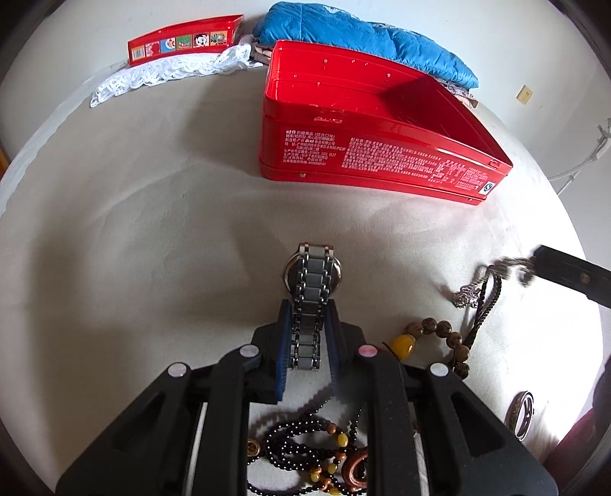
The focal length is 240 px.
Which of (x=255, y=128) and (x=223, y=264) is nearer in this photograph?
(x=223, y=264)

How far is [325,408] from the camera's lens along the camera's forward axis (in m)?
0.106

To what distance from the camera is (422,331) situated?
12.9 centimetres

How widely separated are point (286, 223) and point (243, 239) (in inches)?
1.22

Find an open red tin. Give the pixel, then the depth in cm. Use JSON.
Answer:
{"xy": [366, 129], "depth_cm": 13.7}

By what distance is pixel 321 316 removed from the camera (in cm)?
11.4

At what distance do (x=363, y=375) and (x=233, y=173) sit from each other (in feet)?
0.541

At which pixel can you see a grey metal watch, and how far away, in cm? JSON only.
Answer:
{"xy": [312, 275], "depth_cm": 11.6}

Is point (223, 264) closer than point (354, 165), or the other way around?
point (223, 264)

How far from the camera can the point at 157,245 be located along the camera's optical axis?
13.3 cm

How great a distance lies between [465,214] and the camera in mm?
198

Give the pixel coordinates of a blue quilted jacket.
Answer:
(359, 34)

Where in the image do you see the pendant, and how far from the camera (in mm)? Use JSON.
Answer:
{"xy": [467, 293], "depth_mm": 152}

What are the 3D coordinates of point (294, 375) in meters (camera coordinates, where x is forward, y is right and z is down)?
(0.113, -0.007, 0.066)

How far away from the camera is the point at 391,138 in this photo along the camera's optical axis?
14.3 cm

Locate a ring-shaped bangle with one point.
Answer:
[521,411]

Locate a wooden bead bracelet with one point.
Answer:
(441, 332)

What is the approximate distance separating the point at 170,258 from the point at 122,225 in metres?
0.056

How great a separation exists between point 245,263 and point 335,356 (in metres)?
0.082

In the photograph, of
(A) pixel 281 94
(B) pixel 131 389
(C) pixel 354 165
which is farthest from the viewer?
(A) pixel 281 94

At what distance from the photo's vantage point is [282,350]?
0.081 meters

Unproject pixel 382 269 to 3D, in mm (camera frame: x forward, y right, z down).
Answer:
(152, 50, 12)

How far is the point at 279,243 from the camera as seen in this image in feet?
0.488
